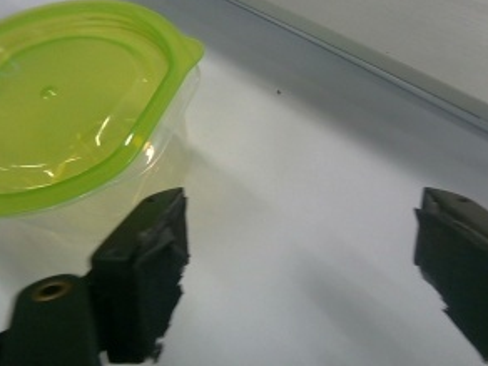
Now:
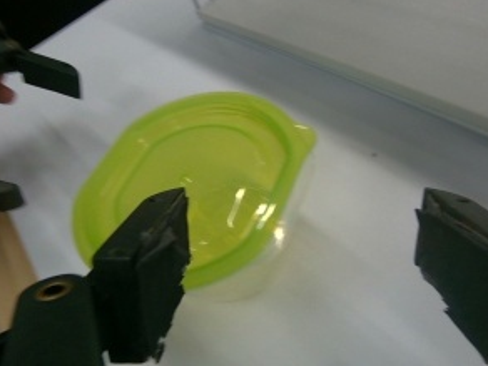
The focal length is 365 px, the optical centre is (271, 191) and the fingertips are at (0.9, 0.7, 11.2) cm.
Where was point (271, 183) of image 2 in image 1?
[148, 97]
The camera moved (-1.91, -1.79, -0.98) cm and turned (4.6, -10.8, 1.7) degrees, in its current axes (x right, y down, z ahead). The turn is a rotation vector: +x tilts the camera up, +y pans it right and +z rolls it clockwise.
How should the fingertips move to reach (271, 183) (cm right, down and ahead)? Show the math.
Match in image 1: (148, 97)
Lens distortion: small
Without the rotation = (148, 97) rotated by (-4.6, 10.8, -1.7) degrees = (220, 134)
Shift in x = 220 - 271 = -51 px
Pixels from centre = 220 - 271 = -51 px
Depth = (focal length * move right - pixels from centre * move ahead) / shift = (365 * (-1.91) - (-51) * (-0.98)) / (-51) = (-697.15 - 49.98) / (-51) = -747.13 / (-51) = 14.6 cm
Right of the camera = (x - centre x) * depth / focal length = (271 - 271) * 14.6 / 365 = 0.0 cm
Down from the camera = (y - centre y) * depth / focal length = (183 - 191) * 14.6 / 365 = -0.3 cm
Offset = (right, down, depth) - fingertips = (0.0, -0.3, 14.6) - (0.9, 0.7, 11.2) = (-0.9, -1.0, 3.4) cm
Between the fingers? no
